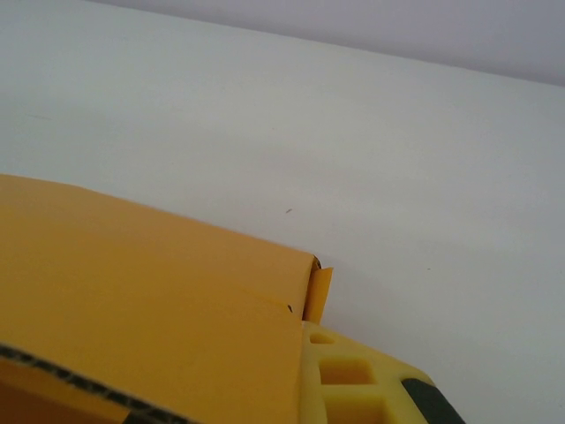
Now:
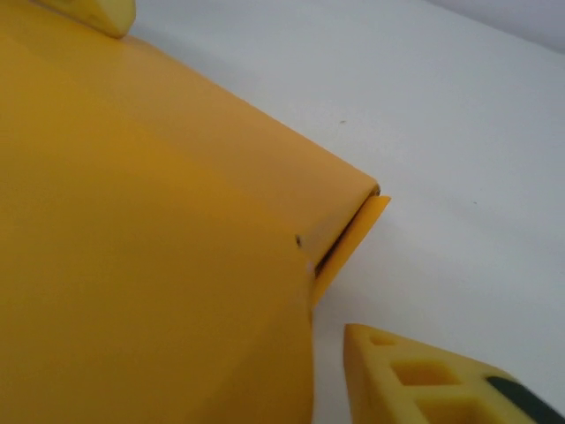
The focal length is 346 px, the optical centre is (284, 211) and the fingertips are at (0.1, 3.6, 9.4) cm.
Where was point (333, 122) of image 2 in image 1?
[279, 213]
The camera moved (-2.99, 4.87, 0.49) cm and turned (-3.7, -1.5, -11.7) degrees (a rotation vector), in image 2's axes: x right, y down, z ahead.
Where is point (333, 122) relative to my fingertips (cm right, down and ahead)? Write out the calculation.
In image 1: (279, 213)
Lens distortion: small
Corrected for the turn = (279, 213) rotated by (3.7, 1.5, 11.7) degrees = (290, 191)
Parallax in y = 191 - 122 = 69 px
Pixels from centre = 191 - 211 = -20 px
Depth = (focal length * move down - pixels from centre * move ahead) / parallax = (346 * 4.87 - (-20) * 0.49) / 69 = (1685.02 - (-9.8)) / 69 = 1694.82 / 69 = 24.6 cm
Right of the camera = (x - centre x) * depth / focal length = (333 - 284) * 24.6 / 346 = 3.5 cm
Down from the camera = (y - centre y) * depth / focal length = (122 - 211) * 24.6 / 346 = -6.3 cm
From the fingertips = (right, down, depth) - fingertips = (3.5, -6.3, 24.6) - (0.1, 3.6, 9.4) = (3.4, -9.9, 15.2) cm
If I closed now, would that point be between the fingertips? no
